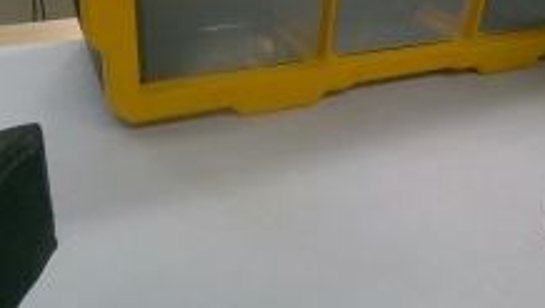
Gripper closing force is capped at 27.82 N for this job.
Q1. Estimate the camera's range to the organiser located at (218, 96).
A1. Depth: 317 millimeters.

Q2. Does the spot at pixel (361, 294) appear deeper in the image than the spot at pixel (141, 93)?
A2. nope

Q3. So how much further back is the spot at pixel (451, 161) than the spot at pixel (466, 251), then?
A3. Depth difference is 59 millimeters.

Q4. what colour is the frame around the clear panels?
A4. Yellow, slightly orange.

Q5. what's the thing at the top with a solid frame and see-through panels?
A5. It looks like a plastic storage organiser with clear compartments.

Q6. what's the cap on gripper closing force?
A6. The closing force is capped at 27.82 N.

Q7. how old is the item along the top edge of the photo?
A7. Can't tell from a photo.

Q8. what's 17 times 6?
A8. 17 times 6 is 102.

